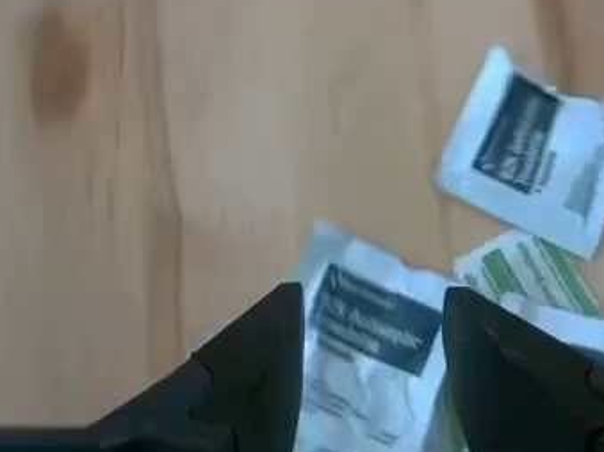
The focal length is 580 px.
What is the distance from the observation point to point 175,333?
0.530 feet

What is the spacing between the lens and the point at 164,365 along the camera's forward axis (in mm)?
160

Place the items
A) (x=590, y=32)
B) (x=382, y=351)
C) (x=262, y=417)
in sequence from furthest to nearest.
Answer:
1. (x=590, y=32)
2. (x=382, y=351)
3. (x=262, y=417)

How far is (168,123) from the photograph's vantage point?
0.173 metres

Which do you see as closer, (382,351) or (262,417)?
(262,417)

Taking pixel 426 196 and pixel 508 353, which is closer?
pixel 508 353

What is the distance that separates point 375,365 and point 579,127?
101mm

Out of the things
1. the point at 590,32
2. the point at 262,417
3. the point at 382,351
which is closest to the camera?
the point at 262,417

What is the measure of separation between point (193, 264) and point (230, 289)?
13 millimetres

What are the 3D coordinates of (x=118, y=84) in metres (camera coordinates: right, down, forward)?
(-0.054, -0.042, 0.174)

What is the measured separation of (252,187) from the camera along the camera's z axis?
0.171m

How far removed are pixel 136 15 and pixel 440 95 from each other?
0.321 ft

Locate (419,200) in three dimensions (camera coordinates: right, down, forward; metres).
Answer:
(0.036, -0.008, 0.174)

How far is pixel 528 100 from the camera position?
18.1 centimetres

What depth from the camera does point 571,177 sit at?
17.7 centimetres

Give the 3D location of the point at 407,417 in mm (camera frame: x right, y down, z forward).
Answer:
(29, 53, 158)

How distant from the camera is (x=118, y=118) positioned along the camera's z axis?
0.172 metres

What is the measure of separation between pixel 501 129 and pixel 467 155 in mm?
15

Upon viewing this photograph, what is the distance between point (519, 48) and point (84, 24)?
13.8cm

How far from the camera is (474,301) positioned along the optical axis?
0.096 metres

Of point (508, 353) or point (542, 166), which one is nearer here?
point (508, 353)

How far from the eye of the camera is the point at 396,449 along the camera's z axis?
156 millimetres

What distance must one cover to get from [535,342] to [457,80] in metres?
0.123
